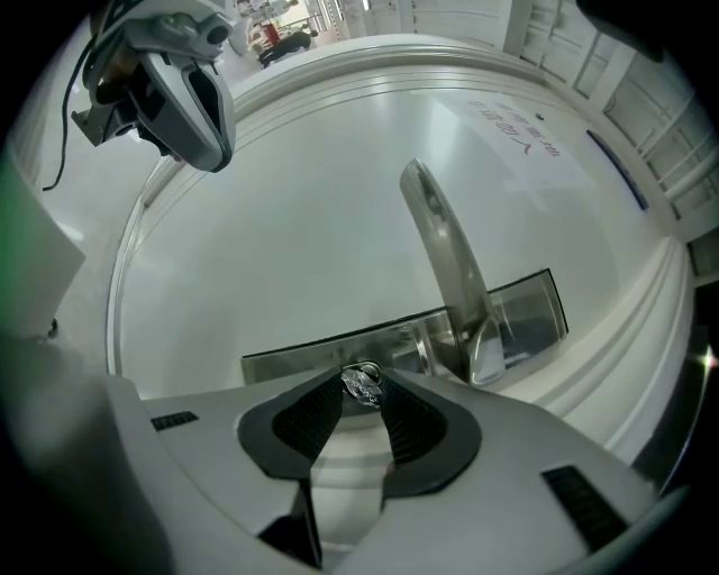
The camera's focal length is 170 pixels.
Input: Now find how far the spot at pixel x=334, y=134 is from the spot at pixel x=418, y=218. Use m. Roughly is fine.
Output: 0.25 m
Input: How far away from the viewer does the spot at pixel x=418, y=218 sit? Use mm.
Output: 94 mm
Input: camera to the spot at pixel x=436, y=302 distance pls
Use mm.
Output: 135 mm
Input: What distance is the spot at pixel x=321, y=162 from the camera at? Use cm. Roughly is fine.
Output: 20 cm
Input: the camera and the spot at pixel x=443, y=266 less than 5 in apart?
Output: yes
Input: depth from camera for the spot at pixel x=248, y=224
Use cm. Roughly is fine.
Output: 20 cm
